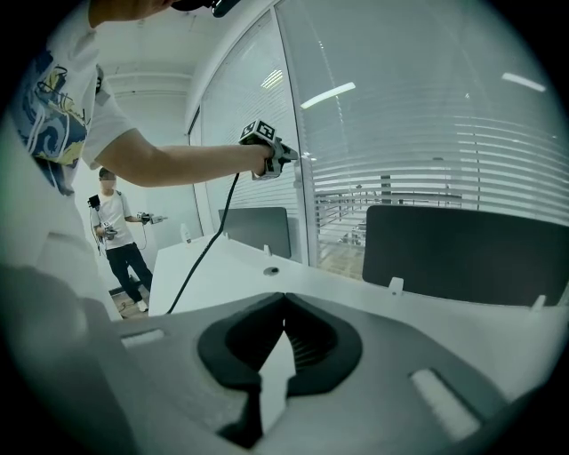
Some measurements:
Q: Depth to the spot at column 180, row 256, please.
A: Approximately 790mm
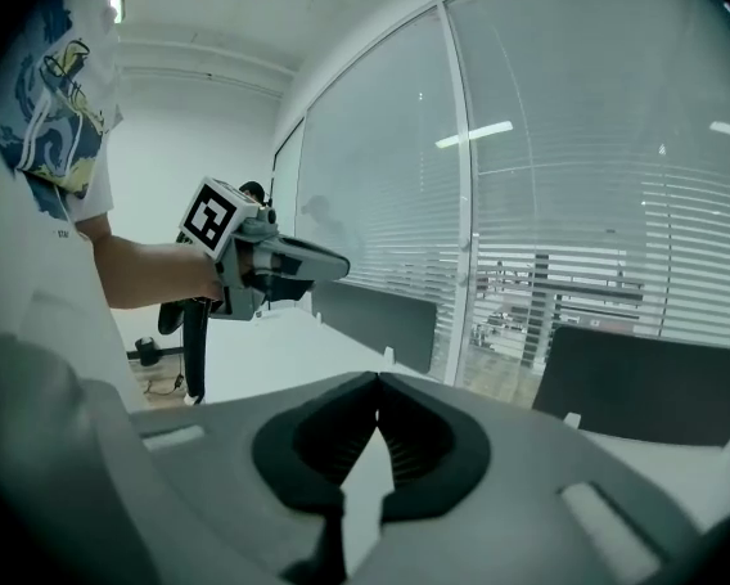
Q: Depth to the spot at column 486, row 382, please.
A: Approximately 453mm
